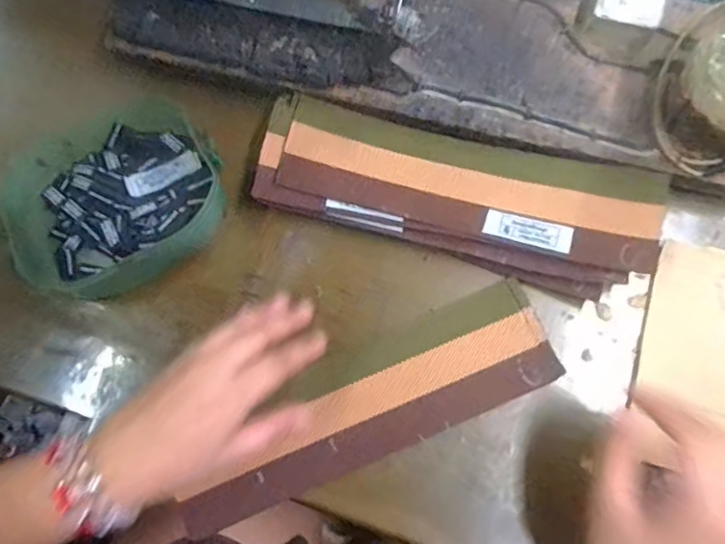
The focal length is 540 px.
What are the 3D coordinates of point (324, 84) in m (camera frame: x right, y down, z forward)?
(-0.030, -0.145, 0.415)

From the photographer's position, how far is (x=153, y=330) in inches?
16.78

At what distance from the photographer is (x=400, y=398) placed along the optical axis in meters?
0.379

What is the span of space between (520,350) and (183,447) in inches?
9.20

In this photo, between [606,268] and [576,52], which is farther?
[576,52]

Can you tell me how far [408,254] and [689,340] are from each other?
0.202 metres

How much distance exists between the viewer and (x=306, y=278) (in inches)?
16.08

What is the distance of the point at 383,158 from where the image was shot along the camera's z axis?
0.416 metres

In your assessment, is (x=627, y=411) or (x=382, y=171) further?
(x=382, y=171)

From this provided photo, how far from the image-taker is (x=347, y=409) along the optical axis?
1.224 feet

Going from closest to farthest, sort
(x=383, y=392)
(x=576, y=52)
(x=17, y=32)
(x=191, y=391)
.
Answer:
(x=191, y=391) < (x=383, y=392) < (x=576, y=52) < (x=17, y=32)

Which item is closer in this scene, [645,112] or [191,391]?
[191,391]

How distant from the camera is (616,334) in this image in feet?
1.291

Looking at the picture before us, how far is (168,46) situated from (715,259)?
17.65 inches

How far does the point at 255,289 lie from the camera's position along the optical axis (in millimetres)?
414

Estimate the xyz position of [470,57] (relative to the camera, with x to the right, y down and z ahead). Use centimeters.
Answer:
(8.4, -16.9, 42.9)

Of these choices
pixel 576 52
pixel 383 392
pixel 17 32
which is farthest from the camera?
pixel 17 32

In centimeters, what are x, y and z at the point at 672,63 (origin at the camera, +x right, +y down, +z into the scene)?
(22.6, -15.3, 41.0)

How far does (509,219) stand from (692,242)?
0.440 feet

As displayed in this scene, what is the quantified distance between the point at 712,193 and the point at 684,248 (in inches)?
2.09

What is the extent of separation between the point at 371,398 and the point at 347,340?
0.049 metres

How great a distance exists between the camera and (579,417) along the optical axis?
365mm

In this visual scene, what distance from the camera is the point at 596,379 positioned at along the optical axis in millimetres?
380
